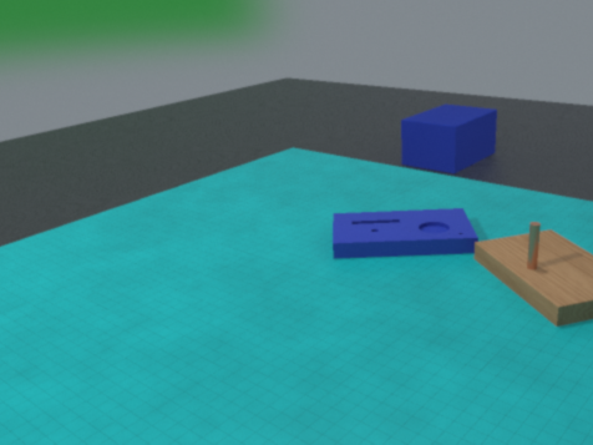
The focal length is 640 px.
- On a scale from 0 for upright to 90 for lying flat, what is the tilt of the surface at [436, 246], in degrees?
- about 1°
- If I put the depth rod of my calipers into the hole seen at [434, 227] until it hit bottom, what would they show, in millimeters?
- about 5 mm
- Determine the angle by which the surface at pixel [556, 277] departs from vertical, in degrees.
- about 90°
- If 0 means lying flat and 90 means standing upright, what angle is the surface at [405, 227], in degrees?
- about 1°
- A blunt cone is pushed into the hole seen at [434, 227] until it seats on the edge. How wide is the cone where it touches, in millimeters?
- about 35 mm
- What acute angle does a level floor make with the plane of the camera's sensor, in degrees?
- about 69°
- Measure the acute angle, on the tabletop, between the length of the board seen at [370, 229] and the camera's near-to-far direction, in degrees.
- about 85°
